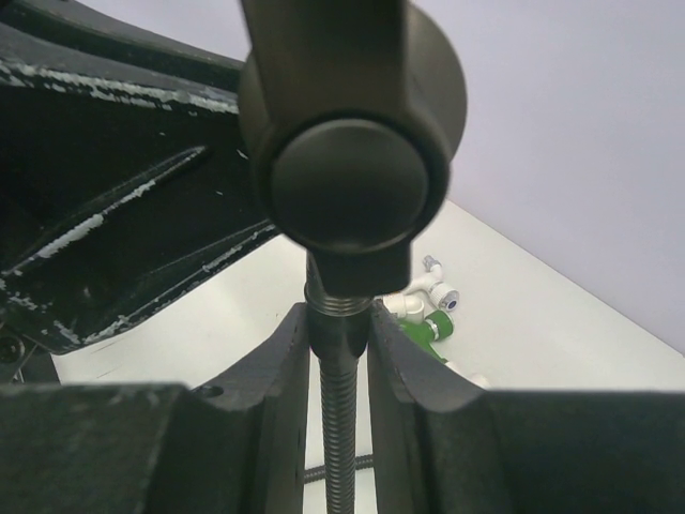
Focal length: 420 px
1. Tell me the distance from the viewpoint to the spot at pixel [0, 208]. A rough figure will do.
8 centimeters
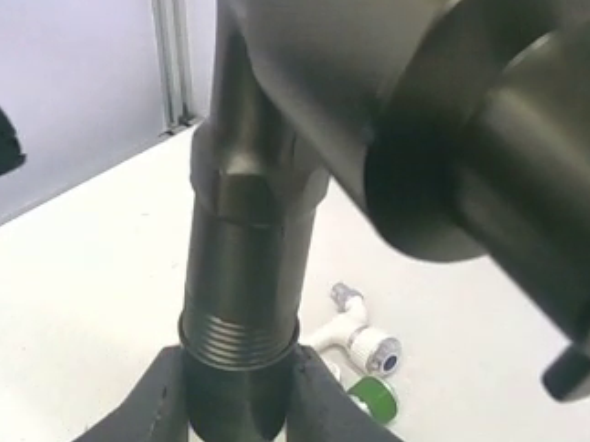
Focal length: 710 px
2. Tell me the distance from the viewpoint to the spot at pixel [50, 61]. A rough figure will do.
82 centimeters
